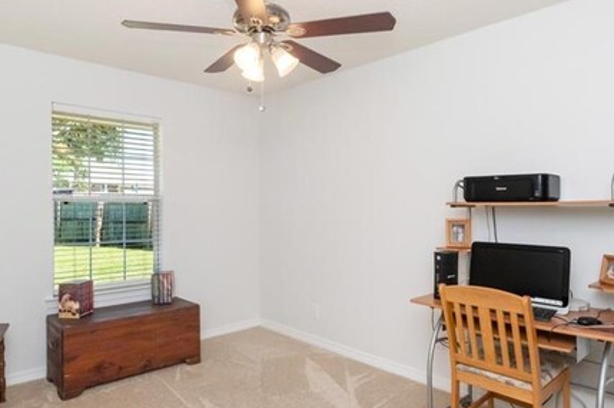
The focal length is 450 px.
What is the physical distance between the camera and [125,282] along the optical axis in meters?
3.80

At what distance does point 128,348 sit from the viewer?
10.5 ft

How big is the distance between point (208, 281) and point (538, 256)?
9.55 ft

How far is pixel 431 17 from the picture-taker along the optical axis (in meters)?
2.84

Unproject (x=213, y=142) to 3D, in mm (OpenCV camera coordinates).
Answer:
(-912, -595, 4385)

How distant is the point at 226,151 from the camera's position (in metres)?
4.50

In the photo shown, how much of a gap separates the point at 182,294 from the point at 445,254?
2459mm

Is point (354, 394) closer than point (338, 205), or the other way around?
point (354, 394)

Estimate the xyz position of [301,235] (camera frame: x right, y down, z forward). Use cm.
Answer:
(-6, 31, 430)

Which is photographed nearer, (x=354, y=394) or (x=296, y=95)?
(x=354, y=394)

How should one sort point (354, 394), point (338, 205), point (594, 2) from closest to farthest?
point (594, 2), point (354, 394), point (338, 205)

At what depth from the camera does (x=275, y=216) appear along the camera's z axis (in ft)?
15.0

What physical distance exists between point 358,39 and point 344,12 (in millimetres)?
497

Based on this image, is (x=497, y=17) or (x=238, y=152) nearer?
(x=497, y=17)

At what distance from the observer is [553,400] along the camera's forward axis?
8.89 feet

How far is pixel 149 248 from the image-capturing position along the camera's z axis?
399 centimetres

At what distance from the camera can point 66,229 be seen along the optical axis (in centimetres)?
348

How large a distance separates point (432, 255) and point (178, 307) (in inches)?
79.3

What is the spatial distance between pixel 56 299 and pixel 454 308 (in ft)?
9.48

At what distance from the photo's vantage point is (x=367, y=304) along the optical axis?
3.70 metres

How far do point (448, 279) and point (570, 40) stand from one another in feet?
5.00

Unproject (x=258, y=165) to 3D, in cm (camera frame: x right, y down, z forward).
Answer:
(-52, -40, 476)

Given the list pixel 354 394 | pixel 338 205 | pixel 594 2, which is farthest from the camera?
pixel 338 205
